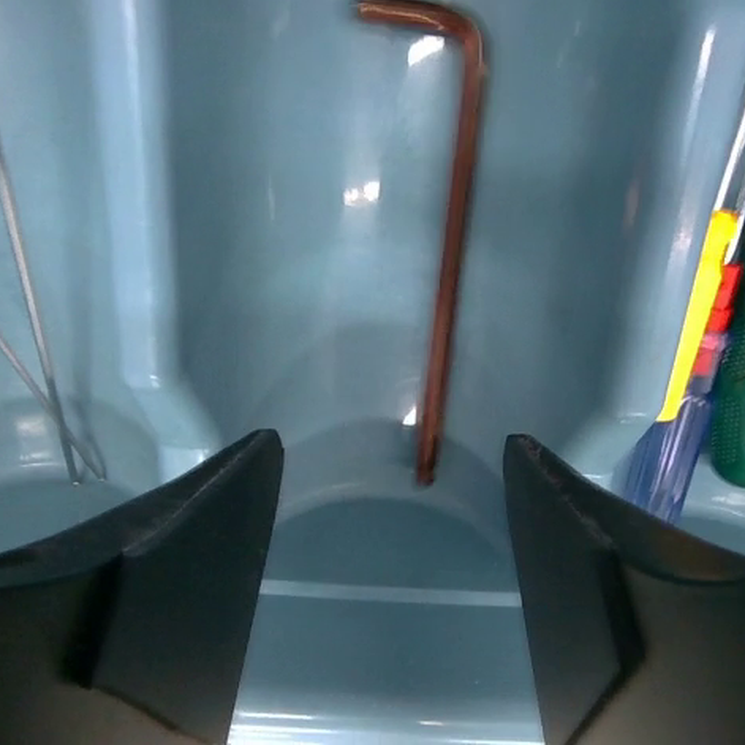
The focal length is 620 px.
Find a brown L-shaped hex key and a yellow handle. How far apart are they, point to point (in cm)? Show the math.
Brown L-shaped hex key: at (412, 13), depth ≈ 17.1 cm
Yellow handle: at (722, 231), depth ≈ 18.6 cm
Gap across the image ≈ 11.0 cm
Depth gap = 18.6 − 17.1 = 1.5 cm
Straight-line distance = √(gap across the image² + depth gap²) = √(11.0² + 1.5²) = 11.1 cm
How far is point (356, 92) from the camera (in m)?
0.175
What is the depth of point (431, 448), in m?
0.226
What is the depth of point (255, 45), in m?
0.162
